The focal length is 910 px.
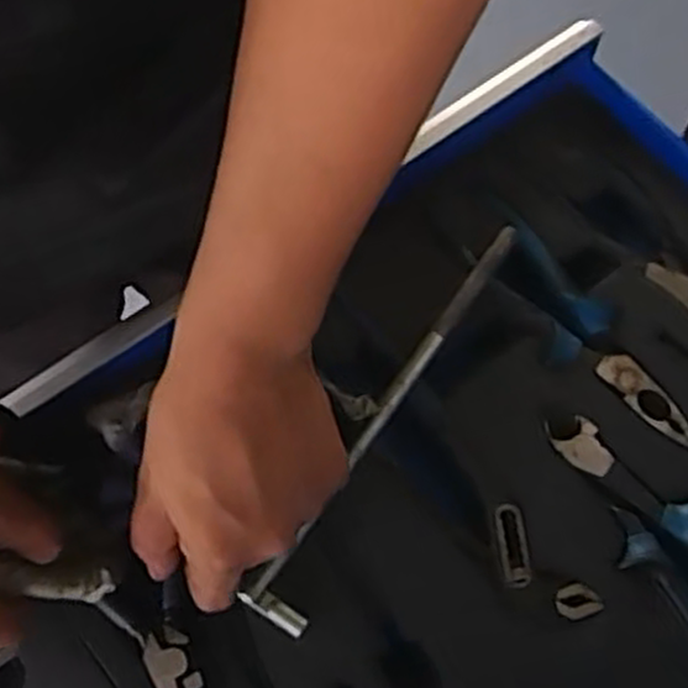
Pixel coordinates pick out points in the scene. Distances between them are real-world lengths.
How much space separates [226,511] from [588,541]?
0.650 ft

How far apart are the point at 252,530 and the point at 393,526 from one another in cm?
10.4

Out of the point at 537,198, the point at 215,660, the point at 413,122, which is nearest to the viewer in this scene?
the point at 413,122

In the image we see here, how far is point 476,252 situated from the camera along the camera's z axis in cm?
52.5

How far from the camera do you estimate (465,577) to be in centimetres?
45.3

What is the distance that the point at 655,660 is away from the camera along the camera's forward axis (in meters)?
0.43

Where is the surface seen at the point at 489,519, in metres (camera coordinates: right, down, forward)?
(0.076, 0.091, 0.464)

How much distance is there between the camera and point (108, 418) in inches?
18.29

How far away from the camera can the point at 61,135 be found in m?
0.35

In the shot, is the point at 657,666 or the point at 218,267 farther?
the point at 657,666

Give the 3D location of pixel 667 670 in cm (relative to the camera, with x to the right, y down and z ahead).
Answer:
(16.1, 16.2, 43.2)

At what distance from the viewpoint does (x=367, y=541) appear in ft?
1.50

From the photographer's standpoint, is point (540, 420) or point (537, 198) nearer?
point (540, 420)

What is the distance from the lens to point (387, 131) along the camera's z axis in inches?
12.99

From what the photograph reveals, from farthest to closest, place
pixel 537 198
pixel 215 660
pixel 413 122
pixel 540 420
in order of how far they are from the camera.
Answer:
pixel 537 198 → pixel 540 420 → pixel 215 660 → pixel 413 122

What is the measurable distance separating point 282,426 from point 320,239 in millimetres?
85

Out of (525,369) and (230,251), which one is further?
(525,369)

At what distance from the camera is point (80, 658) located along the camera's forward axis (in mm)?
432

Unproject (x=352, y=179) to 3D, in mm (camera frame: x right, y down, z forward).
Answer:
(3, -59, 338)

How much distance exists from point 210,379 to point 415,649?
0.578ft

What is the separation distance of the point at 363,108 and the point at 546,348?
229 millimetres

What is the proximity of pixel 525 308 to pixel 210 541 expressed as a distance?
0.23m

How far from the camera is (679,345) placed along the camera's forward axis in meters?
0.51
